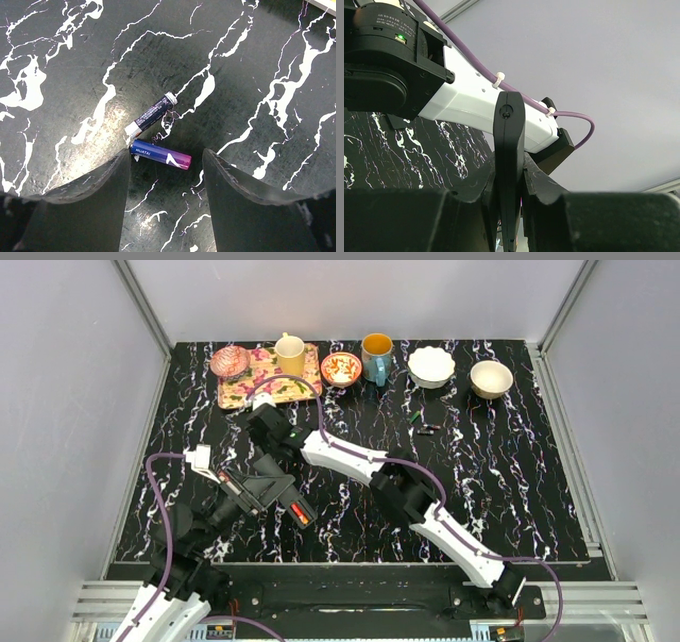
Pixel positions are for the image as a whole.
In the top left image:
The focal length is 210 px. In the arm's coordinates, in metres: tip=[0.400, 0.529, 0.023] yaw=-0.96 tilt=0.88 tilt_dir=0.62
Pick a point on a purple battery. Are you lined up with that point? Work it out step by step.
Purple battery: at (160, 153)
Where the gripper would land if it went straight down: (167, 155)
Error right in the picture ~ -0.005 m
Error up in the picture ~ 0.001 m
Picture right, in the arm's axes = (cos(yaw), sin(yaw)) = (cos(-0.96), sin(-0.96)) = (0.574, -0.819)
Picture up, in the arm's axes = (-sin(yaw), cos(yaw)) = (0.819, 0.574)
Move = error right * picture right + error up * picture up = -0.005 * (0.574, -0.819) + 0.001 * (0.819, 0.574) = (-0.002, 0.005) m
Goal = tip + move = (0.400, 0.529) + (-0.002, 0.005) = (0.398, 0.534) m
Distance to move = sqrt((-0.002)**2 + 0.005**2) = 0.005 m
Lined up (within 0.02 m)? 0.005 < 0.02, so yes
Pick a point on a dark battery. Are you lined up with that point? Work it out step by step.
Dark battery: at (151, 114)
Where the gripper would land if it went straight down: (167, 155)
Error right in the picture ~ -0.012 m
Error up in the picture ~ 0.029 m
Picture right, in the arm's axes = (cos(yaw), sin(yaw)) = (cos(-0.96), sin(-0.96)) = (0.574, -0.819)
Picture up, in the arm's axes = (-sin(yaw), cos(yaw)) = (0.819, 0.574)
Move = error right * picture right + error up * picture up = -0.012 * (0.574, -0.819) + 0.029 * (0.819, 0.574) = (0.017, 0.026) m
Goal = tip + move = (0.400, 0.529) + (0.017, 0.026) = (0.417, 0.555) m
Distance to move = sqrt(0.017**2 + 0.026**2) = 0.031 m
Lined up (within 0.02 m)? 0.031 >= 0.02, so no
